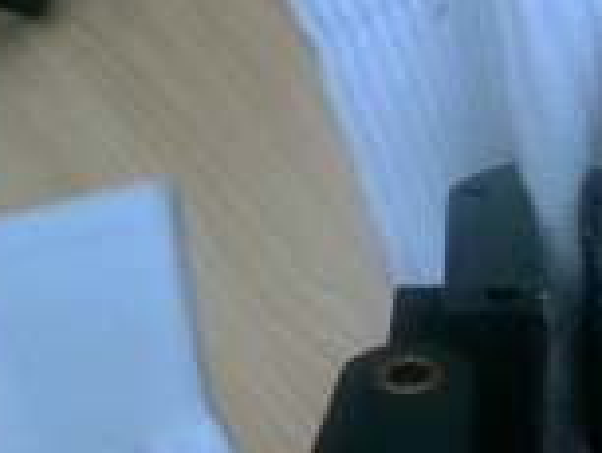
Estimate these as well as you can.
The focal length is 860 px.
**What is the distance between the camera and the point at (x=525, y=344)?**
about 75 mm

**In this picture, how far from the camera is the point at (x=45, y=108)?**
about 368 mm

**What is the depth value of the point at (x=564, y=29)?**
about 96 mm

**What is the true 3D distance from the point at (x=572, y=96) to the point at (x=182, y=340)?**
about 224 mm

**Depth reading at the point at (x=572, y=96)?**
about 95 mm

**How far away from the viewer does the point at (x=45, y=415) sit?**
about 291 mm

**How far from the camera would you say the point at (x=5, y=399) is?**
about 296 mm

